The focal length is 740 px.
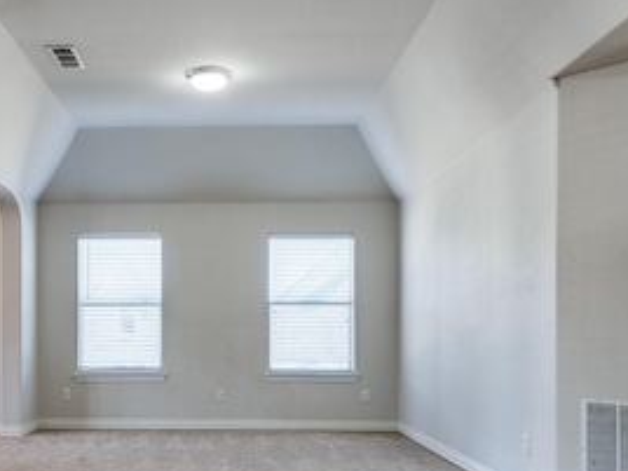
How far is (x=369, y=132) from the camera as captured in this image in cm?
743

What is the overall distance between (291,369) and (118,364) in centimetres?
185

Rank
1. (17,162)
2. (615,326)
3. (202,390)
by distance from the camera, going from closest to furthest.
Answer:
(615,326), (17,162), (202,390)

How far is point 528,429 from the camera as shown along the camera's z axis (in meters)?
4.60

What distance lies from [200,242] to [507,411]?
392cm

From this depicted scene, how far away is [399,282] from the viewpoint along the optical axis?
793cm

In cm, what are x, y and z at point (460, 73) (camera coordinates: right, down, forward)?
(92, -103, 523)

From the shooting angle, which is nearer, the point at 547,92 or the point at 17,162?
the point at 547,92

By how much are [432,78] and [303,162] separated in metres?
2.35

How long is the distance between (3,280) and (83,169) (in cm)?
139

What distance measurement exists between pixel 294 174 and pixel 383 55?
2260 mm

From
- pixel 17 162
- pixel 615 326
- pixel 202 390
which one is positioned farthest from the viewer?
pixel 202 390

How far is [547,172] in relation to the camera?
450 centimetres

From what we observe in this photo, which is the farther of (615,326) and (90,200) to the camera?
(90,200)

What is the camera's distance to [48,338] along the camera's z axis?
7.43m

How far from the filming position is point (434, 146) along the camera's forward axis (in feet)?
20.8

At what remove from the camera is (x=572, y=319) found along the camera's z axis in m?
4.23

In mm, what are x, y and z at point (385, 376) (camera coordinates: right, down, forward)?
(726, 1496, 7835)

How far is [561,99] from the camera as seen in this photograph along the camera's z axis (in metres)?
4.38

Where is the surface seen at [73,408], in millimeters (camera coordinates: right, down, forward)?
(-2541, 1826, 7370)

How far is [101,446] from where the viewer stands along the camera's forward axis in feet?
20.4

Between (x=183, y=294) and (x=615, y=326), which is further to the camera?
(x=183, y=294)

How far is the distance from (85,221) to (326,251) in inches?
102
